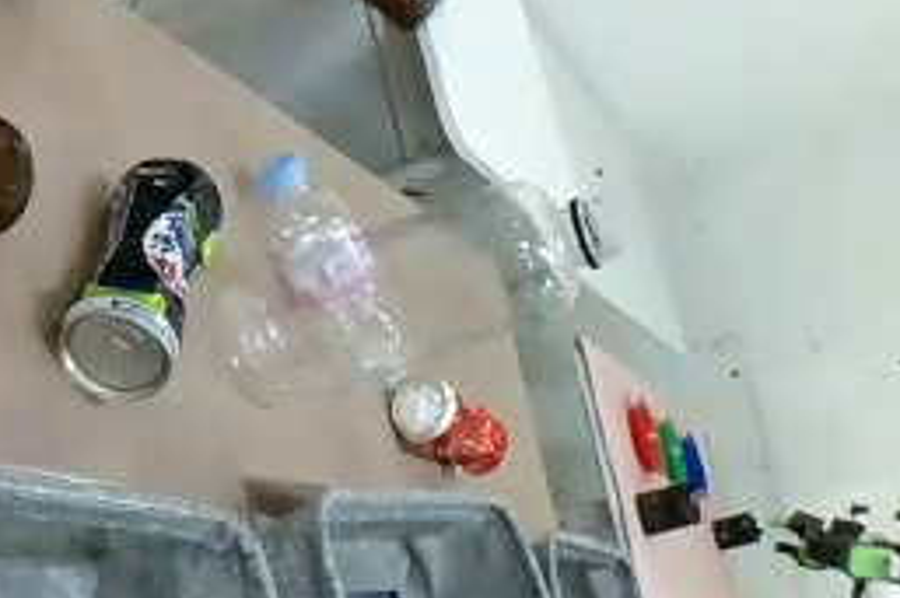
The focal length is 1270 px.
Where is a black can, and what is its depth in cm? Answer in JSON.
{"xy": [138, 278], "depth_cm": 58.2}
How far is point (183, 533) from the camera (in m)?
0.508
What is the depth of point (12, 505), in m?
0.405
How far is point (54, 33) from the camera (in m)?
0.651
